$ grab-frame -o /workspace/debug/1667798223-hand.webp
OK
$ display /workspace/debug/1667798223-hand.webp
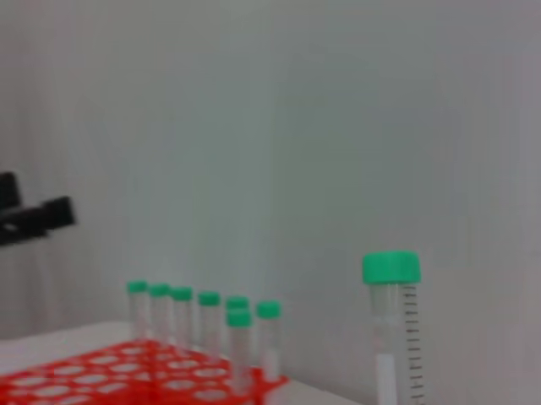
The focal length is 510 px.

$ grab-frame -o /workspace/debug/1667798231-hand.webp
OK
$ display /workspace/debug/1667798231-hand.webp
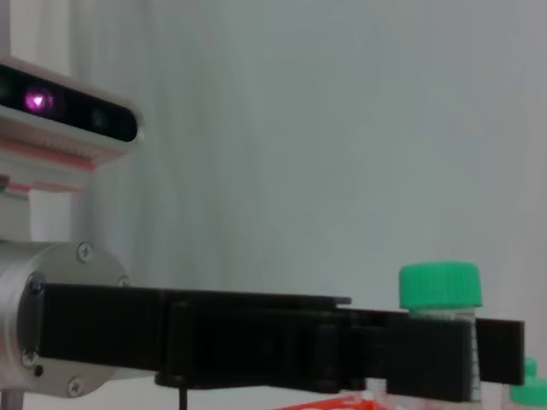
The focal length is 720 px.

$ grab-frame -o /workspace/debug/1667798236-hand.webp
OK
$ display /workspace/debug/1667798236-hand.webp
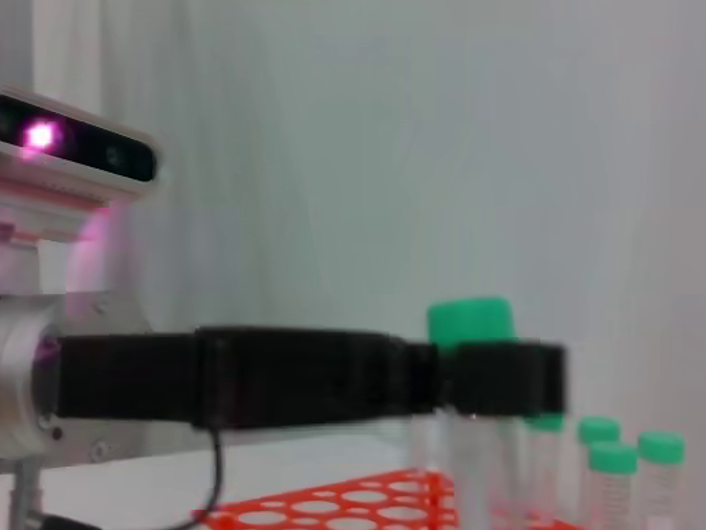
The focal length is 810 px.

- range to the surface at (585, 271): 64.4 centimetres
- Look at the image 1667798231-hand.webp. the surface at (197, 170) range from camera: 99.8 centimetres
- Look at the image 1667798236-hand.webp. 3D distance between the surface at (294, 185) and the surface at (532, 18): 37.0 centimetres
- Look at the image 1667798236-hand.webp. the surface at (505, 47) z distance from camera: 72.1 centimetres
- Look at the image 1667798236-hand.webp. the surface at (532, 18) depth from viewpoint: 69.6 centimetres
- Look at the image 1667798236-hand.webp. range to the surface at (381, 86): 85.9 centimetres
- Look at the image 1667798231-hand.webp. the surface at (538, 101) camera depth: 60.8 centimetres
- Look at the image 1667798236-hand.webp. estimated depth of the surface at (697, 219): 56.1 centimetres
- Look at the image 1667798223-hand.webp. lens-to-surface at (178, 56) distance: 73.0 centimetres
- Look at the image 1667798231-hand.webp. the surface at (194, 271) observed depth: 100.6 centimetres
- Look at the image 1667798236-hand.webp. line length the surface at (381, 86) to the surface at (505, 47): 17.3 centimetres
